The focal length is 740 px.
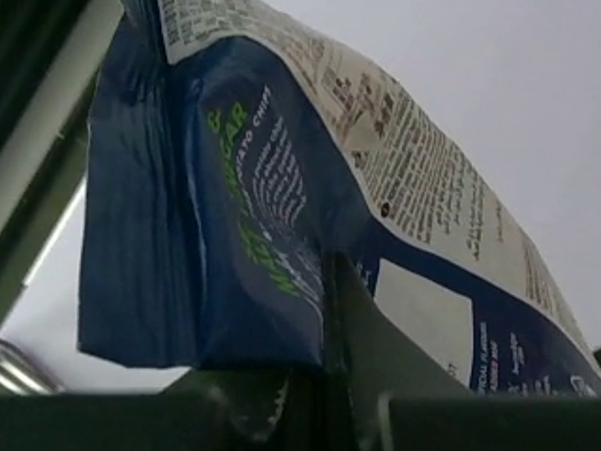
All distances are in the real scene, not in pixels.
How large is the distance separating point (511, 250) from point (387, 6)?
780 mm

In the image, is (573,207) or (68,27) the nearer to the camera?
(573,207)

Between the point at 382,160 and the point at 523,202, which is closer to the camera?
the point at 382,160

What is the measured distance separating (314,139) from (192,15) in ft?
0.104

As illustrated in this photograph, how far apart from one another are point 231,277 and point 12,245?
107.07 inches

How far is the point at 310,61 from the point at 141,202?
5.8 centimetres

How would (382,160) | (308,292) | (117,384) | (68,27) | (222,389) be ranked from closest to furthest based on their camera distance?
(222,389) → (308,292) → (382,160) → (117,384) → (68,27)

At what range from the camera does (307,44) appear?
151 millimetres

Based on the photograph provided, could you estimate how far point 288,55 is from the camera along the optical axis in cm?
13.9

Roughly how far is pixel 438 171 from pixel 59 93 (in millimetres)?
2508

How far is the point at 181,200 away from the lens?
4.19 inches

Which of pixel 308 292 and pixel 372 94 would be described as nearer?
pixel 308 292

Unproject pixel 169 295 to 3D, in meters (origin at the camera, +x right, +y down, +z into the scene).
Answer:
(-0.017, 0.009, 0.099)

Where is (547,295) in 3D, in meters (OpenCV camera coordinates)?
(0.061, 0.017, 0.181)

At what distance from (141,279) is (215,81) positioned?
0.036 meters

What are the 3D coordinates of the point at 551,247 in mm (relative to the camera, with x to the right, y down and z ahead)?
(295, 25, 858)

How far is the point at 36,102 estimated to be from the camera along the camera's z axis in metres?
2.515

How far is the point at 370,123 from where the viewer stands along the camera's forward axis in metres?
0.164

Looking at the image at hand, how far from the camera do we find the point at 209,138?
0.111 metres

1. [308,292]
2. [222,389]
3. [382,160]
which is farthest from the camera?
[382,160]

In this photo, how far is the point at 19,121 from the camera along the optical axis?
2.524 metres

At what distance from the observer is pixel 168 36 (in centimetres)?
12.3

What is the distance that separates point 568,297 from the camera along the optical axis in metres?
0.854
